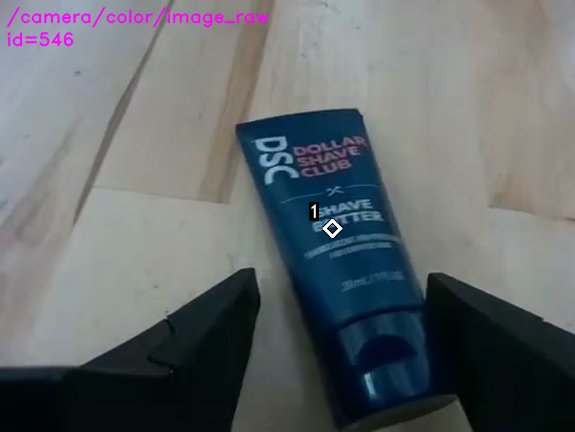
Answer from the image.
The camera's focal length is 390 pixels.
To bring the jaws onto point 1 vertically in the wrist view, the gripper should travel 0.021 m up.
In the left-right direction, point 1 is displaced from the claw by 0.004 m left.
